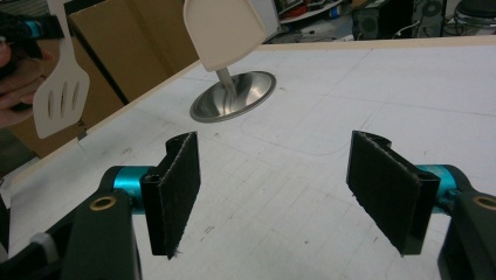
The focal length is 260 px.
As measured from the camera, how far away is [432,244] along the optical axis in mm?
150

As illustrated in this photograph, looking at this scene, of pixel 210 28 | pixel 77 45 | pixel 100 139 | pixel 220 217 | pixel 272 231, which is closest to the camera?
pixel 272 231

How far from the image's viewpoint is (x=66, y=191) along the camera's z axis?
357 mm

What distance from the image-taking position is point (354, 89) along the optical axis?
0.307m

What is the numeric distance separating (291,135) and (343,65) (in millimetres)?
161

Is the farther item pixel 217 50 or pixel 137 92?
pixel 137 92

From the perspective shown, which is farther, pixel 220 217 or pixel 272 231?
pixel 220 217

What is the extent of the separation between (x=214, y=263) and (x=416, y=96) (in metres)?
0.249

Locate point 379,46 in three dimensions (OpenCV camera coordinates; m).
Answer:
(0.194, -0.138, 0.373)

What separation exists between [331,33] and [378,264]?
2.574m

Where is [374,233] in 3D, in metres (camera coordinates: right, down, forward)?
(0.083, 0.062, 0.167)

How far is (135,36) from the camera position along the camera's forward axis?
1.802 metres

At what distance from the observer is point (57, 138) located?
5.550 feet

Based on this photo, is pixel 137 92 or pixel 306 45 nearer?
pixel 306 45

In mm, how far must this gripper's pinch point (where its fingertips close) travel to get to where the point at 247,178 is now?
142

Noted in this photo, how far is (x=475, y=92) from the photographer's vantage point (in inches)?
9.18

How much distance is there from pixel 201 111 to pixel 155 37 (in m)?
1.750

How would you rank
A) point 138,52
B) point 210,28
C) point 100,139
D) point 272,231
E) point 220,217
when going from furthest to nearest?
point 138,52, point 100,139, point 210,28, point 220,217, point 272,231

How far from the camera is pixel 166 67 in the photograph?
1984 mm

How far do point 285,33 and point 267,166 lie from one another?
289.3 centimetres

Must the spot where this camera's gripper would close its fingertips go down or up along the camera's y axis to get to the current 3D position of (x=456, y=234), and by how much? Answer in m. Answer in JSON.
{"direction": "down", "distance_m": 0.017}

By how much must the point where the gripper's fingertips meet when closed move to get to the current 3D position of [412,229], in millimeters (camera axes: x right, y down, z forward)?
(36, 18, -43)

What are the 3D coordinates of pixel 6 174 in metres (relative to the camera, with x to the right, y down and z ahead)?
(-2.122, 0.309, 2.220)

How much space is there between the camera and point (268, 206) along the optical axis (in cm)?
21.4

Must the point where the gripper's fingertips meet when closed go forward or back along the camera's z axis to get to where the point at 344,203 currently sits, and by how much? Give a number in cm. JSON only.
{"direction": "forward", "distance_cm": 7.9}

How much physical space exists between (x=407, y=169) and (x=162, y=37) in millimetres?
2104

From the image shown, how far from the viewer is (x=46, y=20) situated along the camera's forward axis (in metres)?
0.265
